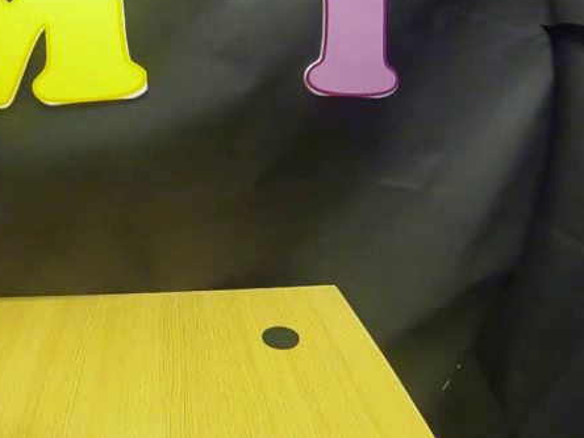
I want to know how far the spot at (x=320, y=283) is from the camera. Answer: 77.3 cm.
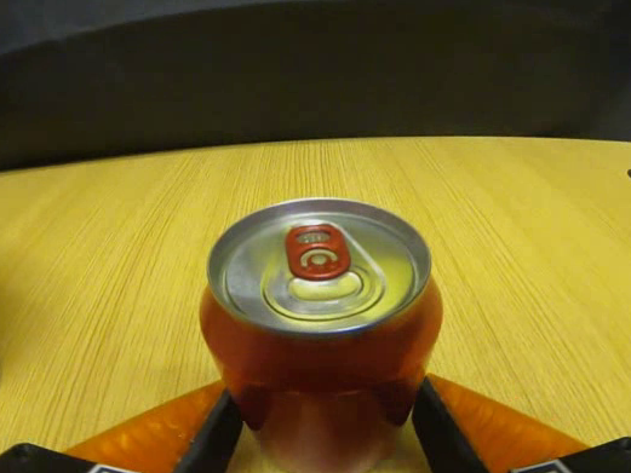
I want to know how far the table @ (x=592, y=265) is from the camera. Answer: 23.5 cm.
